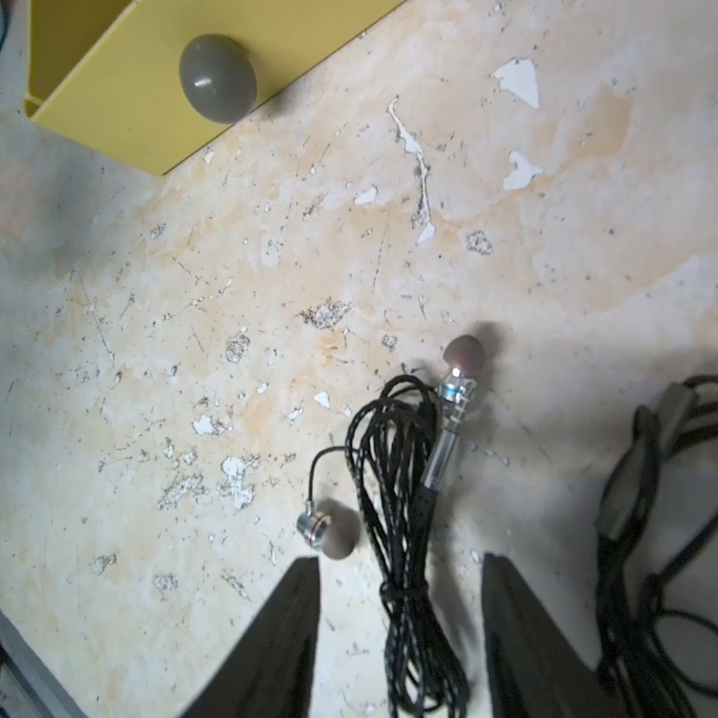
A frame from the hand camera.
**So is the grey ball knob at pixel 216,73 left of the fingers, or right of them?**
Should be left.

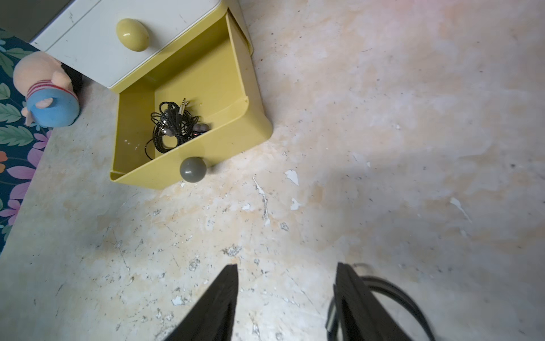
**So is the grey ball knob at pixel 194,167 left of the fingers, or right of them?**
Should be left.

